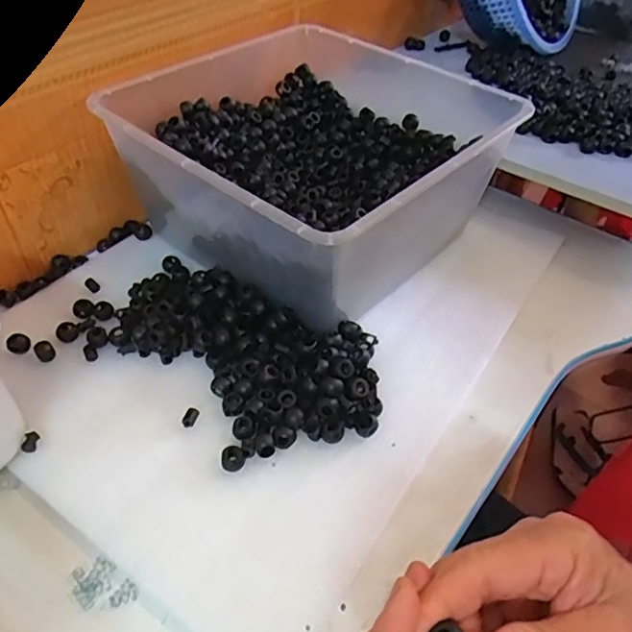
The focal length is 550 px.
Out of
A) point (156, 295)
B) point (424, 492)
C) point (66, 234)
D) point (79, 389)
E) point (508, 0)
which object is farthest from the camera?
point (508, 0)

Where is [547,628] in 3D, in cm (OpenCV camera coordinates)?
(9.4, 12.7, 22.3)

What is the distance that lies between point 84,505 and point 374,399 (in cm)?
21.9

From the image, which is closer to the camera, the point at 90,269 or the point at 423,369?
the point at 423,369

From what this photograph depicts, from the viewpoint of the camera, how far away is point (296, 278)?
42.1 centimetres

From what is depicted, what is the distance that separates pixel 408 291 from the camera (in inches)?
20.72

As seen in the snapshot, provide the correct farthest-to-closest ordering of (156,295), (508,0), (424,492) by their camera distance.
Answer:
(508,0), (156,295), (424,492)

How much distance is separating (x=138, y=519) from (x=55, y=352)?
0.553 feet

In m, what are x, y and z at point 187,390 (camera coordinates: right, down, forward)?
(-0.103, 0.060, 0.440)

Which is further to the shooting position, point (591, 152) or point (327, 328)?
point (591, 152)

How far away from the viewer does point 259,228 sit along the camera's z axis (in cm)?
40.6

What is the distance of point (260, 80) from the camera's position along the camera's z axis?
24.65 inches

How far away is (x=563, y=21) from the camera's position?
90.0 centimetres

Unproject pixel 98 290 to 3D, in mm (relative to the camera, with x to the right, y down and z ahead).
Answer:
(-203, -24, 513)

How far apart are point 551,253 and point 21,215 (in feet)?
1.73

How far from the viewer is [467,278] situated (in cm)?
54.0

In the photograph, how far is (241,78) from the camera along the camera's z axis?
60.7 centimetres

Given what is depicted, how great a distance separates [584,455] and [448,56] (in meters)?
0.83

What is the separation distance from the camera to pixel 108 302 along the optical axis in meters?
0.49

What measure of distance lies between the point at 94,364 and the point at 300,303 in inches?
6.98

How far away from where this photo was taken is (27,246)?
0.52m

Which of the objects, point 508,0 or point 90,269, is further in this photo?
point 508,0

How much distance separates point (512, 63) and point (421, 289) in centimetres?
47.7
